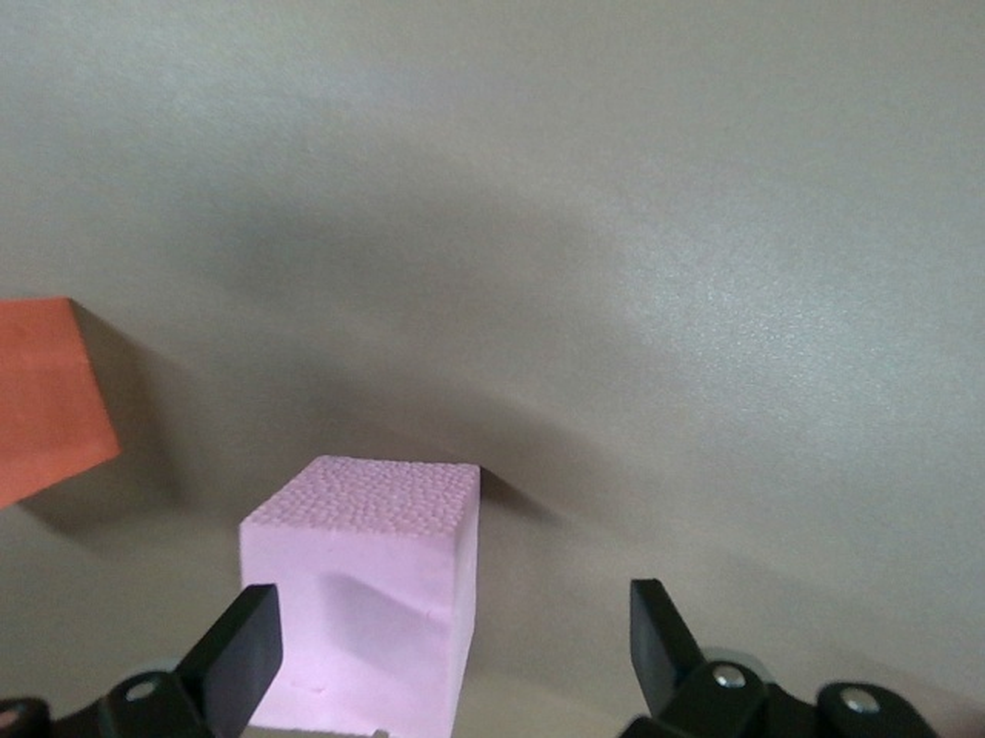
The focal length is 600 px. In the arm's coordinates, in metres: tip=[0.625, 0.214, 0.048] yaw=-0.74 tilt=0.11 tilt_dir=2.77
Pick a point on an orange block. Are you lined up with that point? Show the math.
Orange block: at (56, 431)
Spot straight below the gripper: (457, 586)
Error right in the picture: about -0.142 m
Error up in the picture: about 0.035 m
Picture right, in the arm's axes = (cos(yaw), sin(yaw)) = (cos(-0.74), sin(-0.74)) = (0.738, -0.674)
Picture up, in the arm's axes = (-sin(yaw), cos(yaw)) = (0.674, 0.738)
Move = error right * picture right + error up * picture up = -0.142 * (0.738, -0.674) + 0.035 * (0.674, 0.738) = (-0.081, 0.122) m
New position = tip + move = (0.625, 0.214) + (-0.081, 0.122) = (0.544, 0.336) m
Length of the move = sqrt((-0.081)^2 + 0.122^2) = 0.146 m
Lined up (within 0.02 m)? 0.146 >= 0.02, so no
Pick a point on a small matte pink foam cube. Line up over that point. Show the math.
Small matte pink foam cube: at (363, 545)
Spot straight below the gripper: (457, 586)
Error right in the picture: about -0.026 m
Error up in the picture: about 0.012 m
Picture right, in the arm's axes = (cos(yaw), sin(yaw)) = (cos(-0.74), sin(-0.74)) = (0.738, -0.674)
Picture up, in the arm's axes = (-sin(yaw), cos(yaw)) = (0.674, 0.738)
Move = error right * picture right + error up * picture up = -0.026 * (0.738, -0.674) + 0.012 * (0.674, 0.738) = (-0.011, 0.026) m
New position = tip + move = (0.625, 0.214) + (-0.011, 0.026) = (0.614, 0.240) m
Length of the move = sqrt((-0.011)^2 + 0.026^2) = 0.028 m
Lined up before the move (within 0.02 m)? 0.028 >= 0.02, so no
